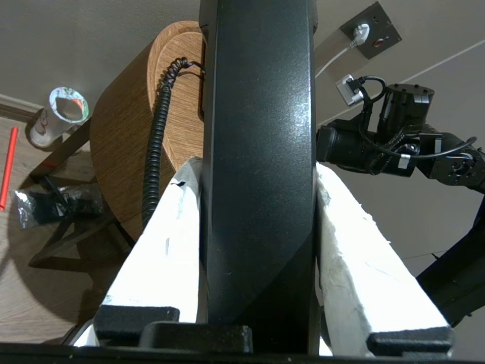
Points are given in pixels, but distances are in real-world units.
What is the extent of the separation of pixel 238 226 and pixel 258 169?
1.7 centimetres

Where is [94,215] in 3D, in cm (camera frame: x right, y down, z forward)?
(-41.7, 9.5, 89.4)

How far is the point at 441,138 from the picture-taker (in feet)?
1.48

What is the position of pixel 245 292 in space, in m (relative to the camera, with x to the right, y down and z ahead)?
(0.001, 0.029, 0.086)

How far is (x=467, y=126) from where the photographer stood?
35.99 inches

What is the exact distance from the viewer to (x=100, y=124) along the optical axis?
46.7 cm

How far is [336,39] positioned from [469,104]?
0.43 meters

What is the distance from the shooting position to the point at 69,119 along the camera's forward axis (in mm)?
786

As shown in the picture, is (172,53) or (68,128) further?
(68,128)

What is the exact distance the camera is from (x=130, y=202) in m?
0.44

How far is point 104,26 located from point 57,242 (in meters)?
0.49

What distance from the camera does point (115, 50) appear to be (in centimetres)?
71.4

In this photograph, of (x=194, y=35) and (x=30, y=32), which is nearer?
(x=194, y=35)

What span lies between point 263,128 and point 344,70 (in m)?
0.92

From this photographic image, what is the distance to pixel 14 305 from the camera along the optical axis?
0.69 m

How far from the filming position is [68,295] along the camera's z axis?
77.8 cm

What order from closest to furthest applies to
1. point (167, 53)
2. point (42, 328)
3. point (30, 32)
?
point (167, 53) < point (30, 32) < point (42, 328)

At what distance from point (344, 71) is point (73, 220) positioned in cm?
84.6

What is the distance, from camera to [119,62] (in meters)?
0.75

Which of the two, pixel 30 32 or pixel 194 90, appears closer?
pixel 194 90

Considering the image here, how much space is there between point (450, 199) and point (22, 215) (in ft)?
3.60

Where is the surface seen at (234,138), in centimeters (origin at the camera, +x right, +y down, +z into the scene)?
(-0.3, -1.2, 9.4)

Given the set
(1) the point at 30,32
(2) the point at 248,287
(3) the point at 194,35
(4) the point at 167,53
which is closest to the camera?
(2) the point at 248,287
